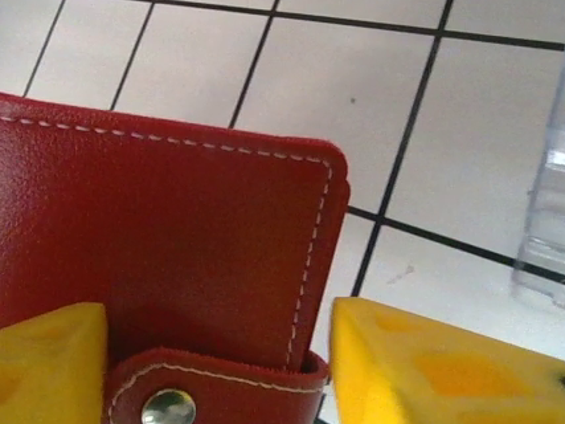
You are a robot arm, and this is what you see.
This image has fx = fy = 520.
measured depth of the red cover seen at (199, 229) = 87 mm.
left/right shift for the red cover seen at (199, 229) = 3 mm left.
